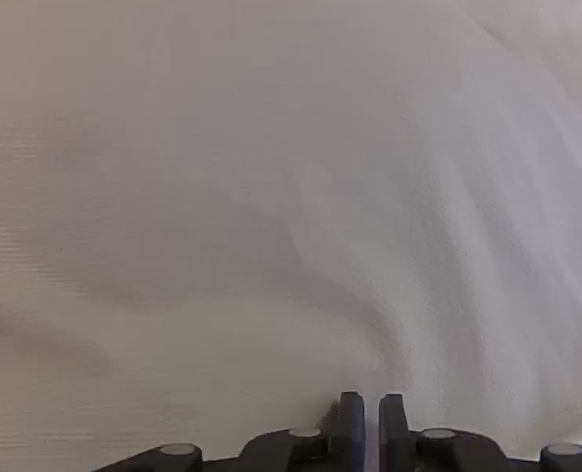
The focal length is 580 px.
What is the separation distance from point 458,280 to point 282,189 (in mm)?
73

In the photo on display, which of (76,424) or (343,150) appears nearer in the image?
(76,424)

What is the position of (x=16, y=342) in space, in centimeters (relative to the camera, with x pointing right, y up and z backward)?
(-7.6, -2.7, -14.6)

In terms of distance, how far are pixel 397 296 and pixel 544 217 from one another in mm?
103

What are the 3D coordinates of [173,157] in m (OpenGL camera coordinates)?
(-0.041, 0.027, -0.196)

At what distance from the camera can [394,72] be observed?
27.1 cm

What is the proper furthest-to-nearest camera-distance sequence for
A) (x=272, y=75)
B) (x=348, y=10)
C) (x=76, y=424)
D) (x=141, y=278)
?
(x=348, y=10) → (x=272, y=75) → (x=141, y=278) → (x=76, y=424)

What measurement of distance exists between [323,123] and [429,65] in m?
0.09

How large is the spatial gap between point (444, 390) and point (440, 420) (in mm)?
11

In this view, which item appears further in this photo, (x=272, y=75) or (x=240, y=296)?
(x=272, y=75)

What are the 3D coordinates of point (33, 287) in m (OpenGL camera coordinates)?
(-0.074, -0.014, -0.156)

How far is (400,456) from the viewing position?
100 millimetres

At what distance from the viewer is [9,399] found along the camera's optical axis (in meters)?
0.14

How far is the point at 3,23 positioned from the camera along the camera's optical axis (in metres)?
0.21

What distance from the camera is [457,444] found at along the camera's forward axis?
95mm

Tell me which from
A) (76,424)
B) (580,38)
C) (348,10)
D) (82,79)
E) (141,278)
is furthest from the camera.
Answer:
(580,38)

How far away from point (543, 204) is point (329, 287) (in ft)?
0.43

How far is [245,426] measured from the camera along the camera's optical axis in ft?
0.51

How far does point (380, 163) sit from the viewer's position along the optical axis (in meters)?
0.23

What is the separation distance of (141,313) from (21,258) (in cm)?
4.0

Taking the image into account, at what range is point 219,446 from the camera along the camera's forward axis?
0.15 metres

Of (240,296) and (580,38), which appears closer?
(240,296)

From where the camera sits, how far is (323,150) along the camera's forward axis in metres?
0.23
